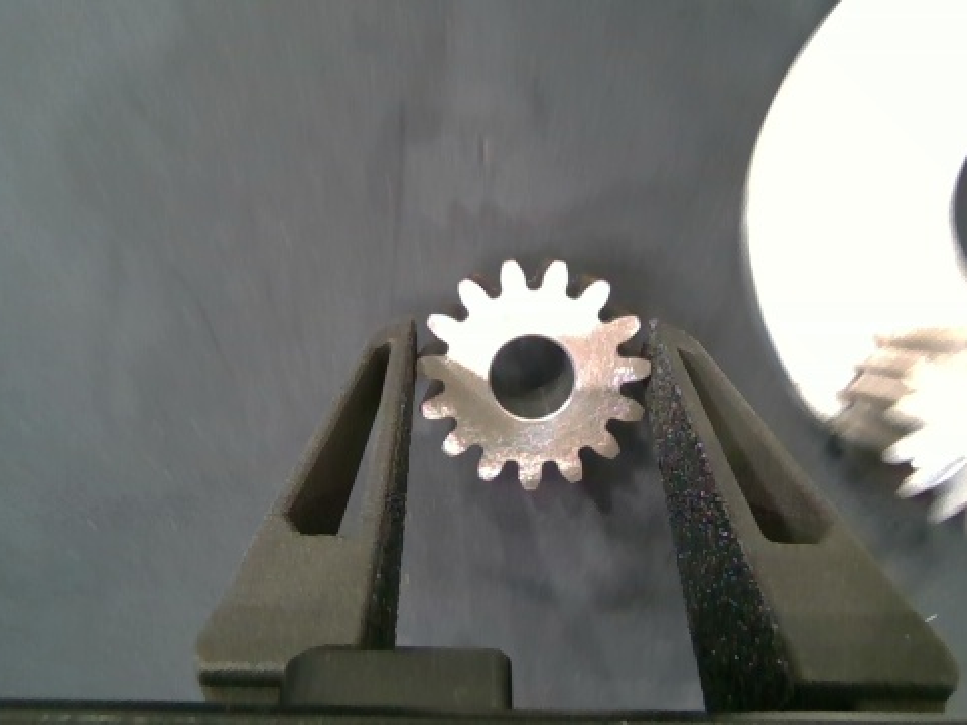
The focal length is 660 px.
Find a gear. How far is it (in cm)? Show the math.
Pixel: (542, 440)
Edges: (516, 464), (554, 262)
Span in pixels = sqrt((554 - 516)^2 + (464 - 262)^2) = 206 px
Physical span: about 4.1 cm
Distance from the camera = focal length * physical span / span in pixels = 660 * 4.1 / 206 = 13.1 cm
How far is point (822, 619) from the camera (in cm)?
6.8
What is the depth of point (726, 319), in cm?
16.0
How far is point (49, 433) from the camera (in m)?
0.168
